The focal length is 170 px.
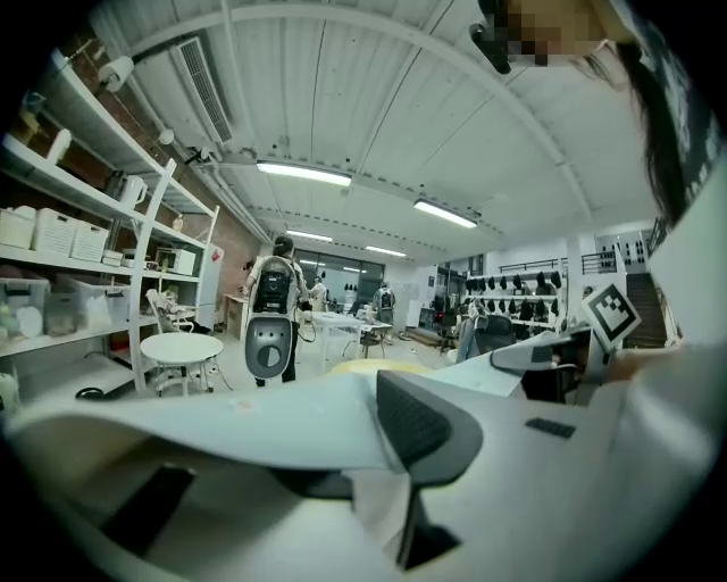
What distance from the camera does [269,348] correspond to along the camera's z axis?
1.089m

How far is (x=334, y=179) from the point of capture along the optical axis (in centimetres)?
189.7

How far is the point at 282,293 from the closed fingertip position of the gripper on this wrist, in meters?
1.281

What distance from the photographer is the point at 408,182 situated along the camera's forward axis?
7.510 feet

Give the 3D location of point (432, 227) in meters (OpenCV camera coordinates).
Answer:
(1.534, -1.396, 3.628)

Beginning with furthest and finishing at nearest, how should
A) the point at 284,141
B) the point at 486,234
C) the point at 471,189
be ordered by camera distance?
the point at 486,234 → the point at 471,189 → the point at 284,141

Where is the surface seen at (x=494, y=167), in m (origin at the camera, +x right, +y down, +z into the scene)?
(1.622, -1.520, 1.555)

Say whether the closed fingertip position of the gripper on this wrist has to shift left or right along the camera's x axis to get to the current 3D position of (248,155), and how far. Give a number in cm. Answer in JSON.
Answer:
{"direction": "left", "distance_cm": 134.5}

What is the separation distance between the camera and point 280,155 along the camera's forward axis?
1.898 m

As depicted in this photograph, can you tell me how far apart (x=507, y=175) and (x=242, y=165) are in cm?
358.5

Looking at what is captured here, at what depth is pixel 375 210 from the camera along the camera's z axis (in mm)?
3331

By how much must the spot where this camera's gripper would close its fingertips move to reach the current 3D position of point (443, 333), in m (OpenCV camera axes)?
(1.917, 1.045, 3.785)

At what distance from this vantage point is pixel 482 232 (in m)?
2.972

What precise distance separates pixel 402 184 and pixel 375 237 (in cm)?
213.7

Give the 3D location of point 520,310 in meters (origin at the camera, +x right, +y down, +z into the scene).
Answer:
(2.625, 0.372, 2.275)

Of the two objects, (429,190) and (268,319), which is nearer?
(268,319)

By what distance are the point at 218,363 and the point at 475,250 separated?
19.412 ft

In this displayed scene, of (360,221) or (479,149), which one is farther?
(360,221)

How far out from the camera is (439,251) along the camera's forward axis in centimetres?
489.9

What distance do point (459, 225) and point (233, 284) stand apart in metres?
5.448

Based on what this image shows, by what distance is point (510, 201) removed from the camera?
6.720 ft

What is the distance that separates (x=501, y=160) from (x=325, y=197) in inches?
113.34

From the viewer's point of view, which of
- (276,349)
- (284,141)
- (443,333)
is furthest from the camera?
(443,333)

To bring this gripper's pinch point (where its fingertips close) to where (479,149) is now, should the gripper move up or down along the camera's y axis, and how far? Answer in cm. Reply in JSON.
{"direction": "up", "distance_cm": 162.7}

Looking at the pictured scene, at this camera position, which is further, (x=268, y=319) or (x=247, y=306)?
(x=247, y=306)

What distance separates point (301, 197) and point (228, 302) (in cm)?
270.7

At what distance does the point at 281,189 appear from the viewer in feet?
9.138
